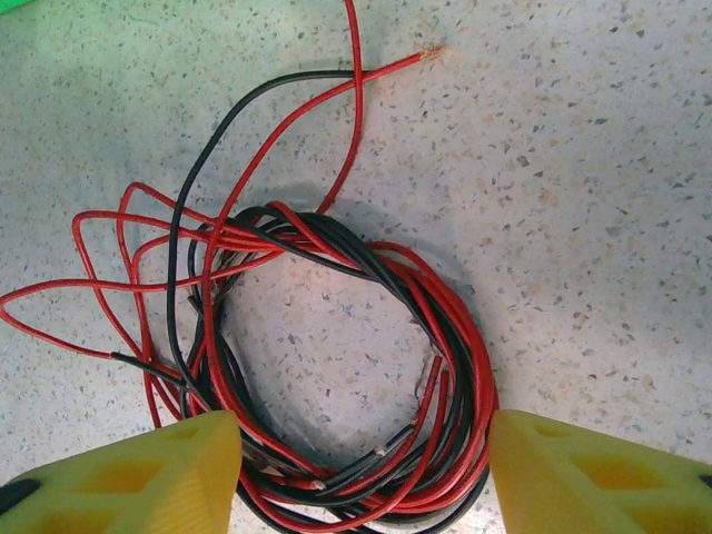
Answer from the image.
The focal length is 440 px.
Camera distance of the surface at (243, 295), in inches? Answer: Around 8.4 inches
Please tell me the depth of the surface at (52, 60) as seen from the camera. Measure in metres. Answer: Around 0.285 metres
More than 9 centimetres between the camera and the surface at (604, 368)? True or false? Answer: True
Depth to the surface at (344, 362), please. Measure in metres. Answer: Around 0.190 metres
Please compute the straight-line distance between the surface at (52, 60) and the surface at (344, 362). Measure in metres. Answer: Around 0.282 metres
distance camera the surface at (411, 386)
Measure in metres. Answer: Around 0.177 metres
